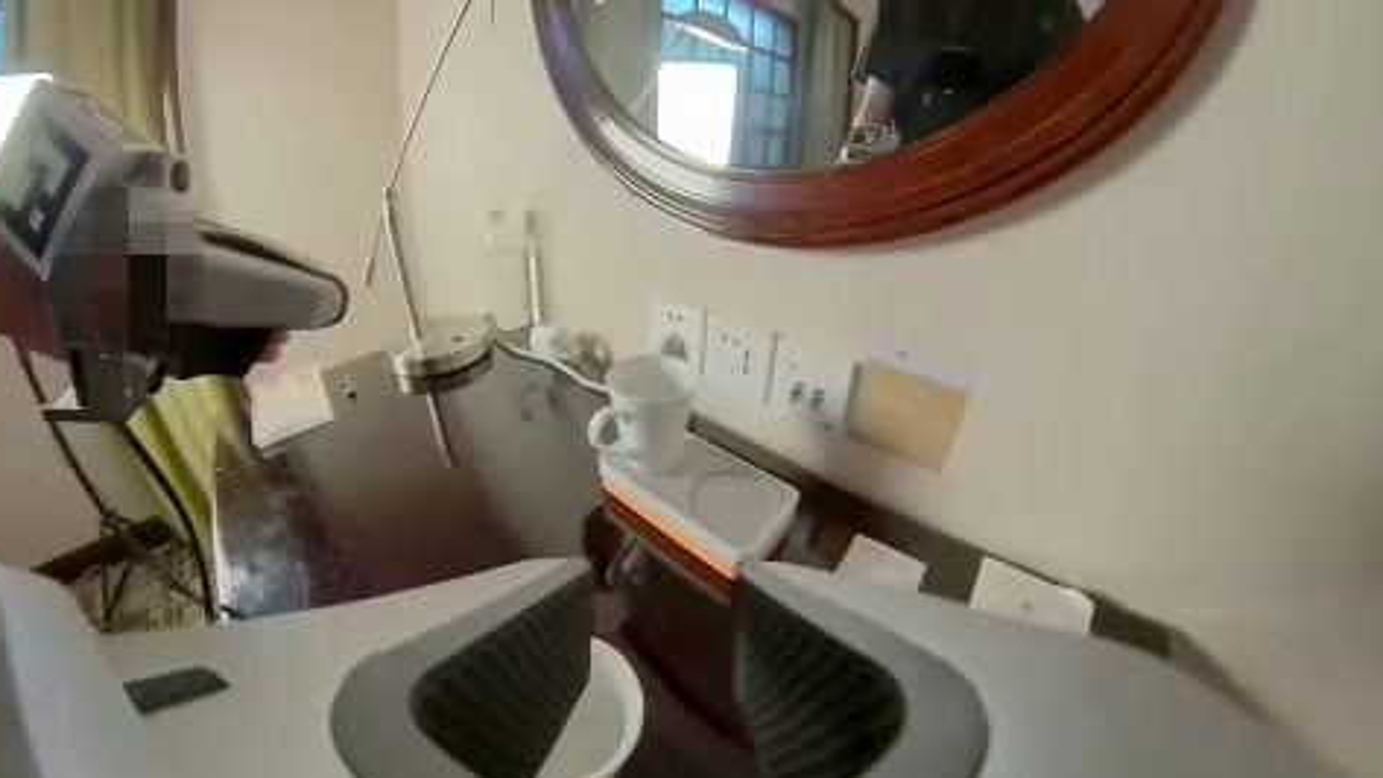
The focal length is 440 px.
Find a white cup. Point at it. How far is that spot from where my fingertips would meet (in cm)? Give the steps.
Where the fingertips would meet: pixel (640, 545), depth ≈ 10.7 cm
White cup: pixel (644, 419), depth ≈ 37.5 cm
Forward = object depth − fingertip depth = 37.5 − 10.7 = 26.8 cm
Right of the fingertips ≈ -1.3 cm
Down from the fingertips ≈ 1.7 cm
Straight-line distance = √(forward² + right² + down²) = √(26.8² + (-1.3)² + 1.7²) = 26.9 cm
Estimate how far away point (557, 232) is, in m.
0.70
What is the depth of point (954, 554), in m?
0.35
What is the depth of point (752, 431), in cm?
53.0
